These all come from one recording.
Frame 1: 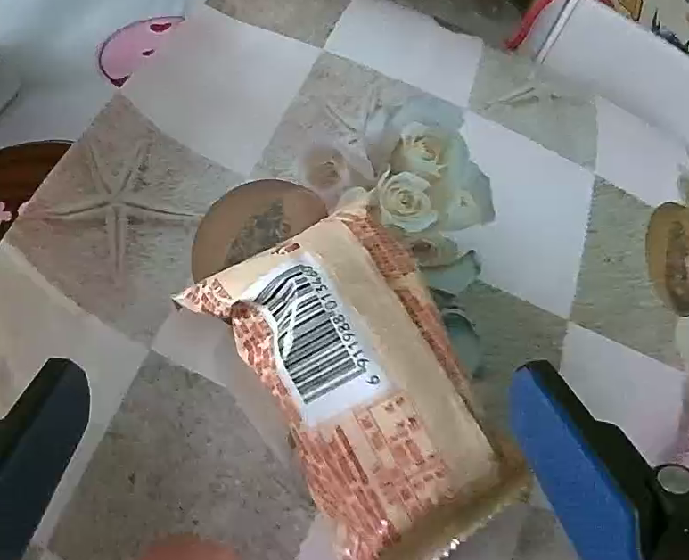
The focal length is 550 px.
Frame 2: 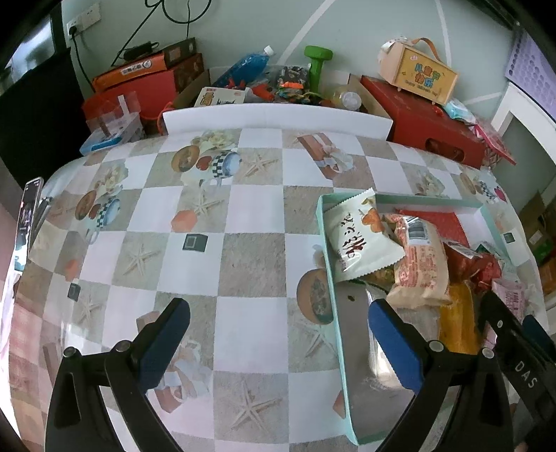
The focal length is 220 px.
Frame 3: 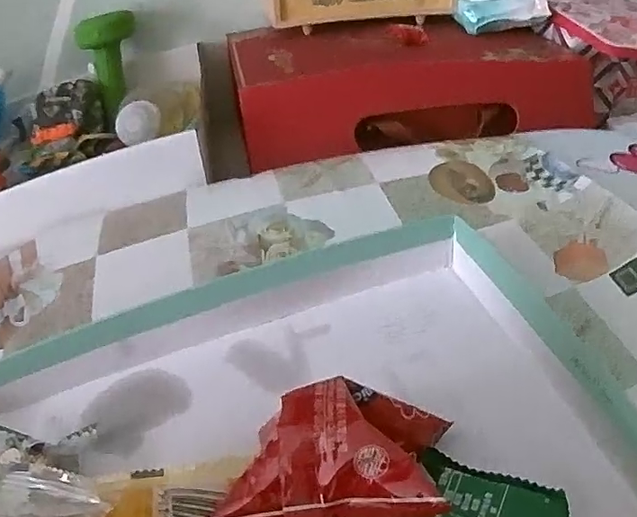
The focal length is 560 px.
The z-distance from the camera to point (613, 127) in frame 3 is 519 millimeters.
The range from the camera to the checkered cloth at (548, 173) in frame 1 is 203 millimeters.
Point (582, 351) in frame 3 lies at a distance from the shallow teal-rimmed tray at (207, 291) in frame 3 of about 165 millimeters.
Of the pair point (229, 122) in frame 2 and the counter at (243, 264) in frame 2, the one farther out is point (229, 122) in frame 2.
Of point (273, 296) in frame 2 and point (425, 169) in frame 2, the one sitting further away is point (425, 169) in frame 2.
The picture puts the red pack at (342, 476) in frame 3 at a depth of 138 millimeters.
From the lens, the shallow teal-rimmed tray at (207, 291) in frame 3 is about 254 millimeters away.
